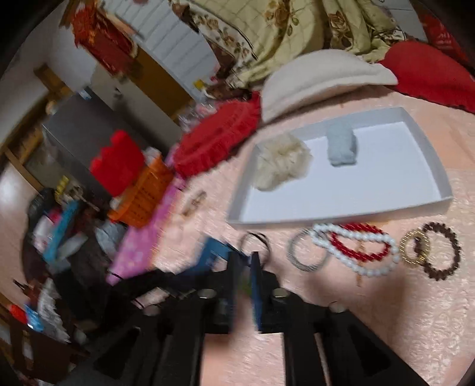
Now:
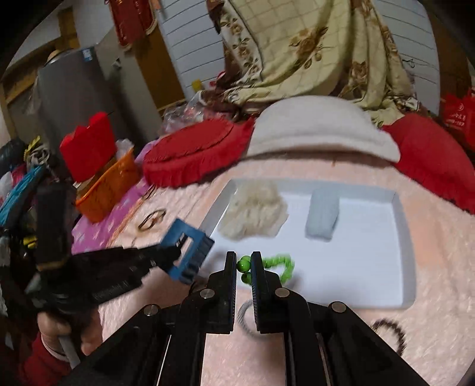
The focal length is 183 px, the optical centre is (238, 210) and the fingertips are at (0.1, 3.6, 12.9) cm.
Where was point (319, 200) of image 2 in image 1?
[334, 134]
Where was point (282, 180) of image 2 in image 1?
[297, 129]
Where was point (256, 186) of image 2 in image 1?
[276, 141]
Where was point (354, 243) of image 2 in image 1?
[378, 160]
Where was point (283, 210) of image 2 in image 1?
[306, 153]
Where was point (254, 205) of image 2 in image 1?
[279, 156]
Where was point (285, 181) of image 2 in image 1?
[300, 129]
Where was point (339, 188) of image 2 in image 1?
[350, 120]
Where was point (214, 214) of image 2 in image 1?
[248, 178]
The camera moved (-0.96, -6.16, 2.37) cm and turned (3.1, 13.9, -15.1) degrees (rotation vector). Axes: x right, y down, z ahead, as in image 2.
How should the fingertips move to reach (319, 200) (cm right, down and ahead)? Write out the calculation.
In image 1: (334, 134)
Lens distortion: too large to triangulate
Depth ≈ 26.4 cm
Right of the camera ≈ 12.4 cm
Down from the camera ≈ -1.6 cm
From the fingertips = (right, down, depth) − fingertips = (12.4, -1.6, 26.4) − (0.1, 3.6, 12.9) = (12.3, -5.2, 13.5) cm
Between the fingers? no
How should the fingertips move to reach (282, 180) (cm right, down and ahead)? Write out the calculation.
In image 1: (297, 129)
Lens distortion: too large to triangulate
Depth ≈ 33.8 cm
Right of the camera ≈ 8.3 cm
Down from the camera ≈ -5.9 cm
From the fingertips = (right, down, depth) − fingertips = (8.3, -5.9, 33.8) − (0.1, 3.6, 12.9) = (8.2, -9.5, 20.9) cm
Between the fingers? no
